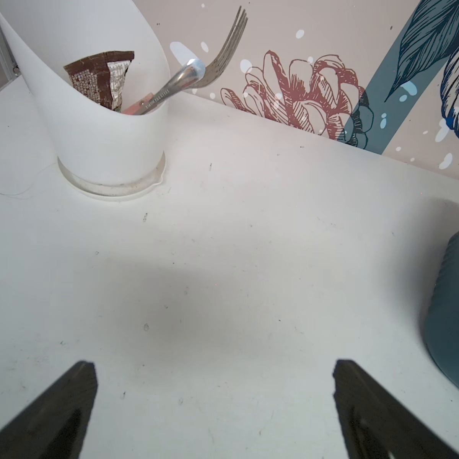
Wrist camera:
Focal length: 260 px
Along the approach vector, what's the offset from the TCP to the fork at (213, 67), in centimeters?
20.1cm

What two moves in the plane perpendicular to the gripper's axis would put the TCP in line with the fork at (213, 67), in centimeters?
0.3cm left / 10.1cm up

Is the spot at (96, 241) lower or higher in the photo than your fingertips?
higher

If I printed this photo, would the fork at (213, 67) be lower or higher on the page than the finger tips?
higher

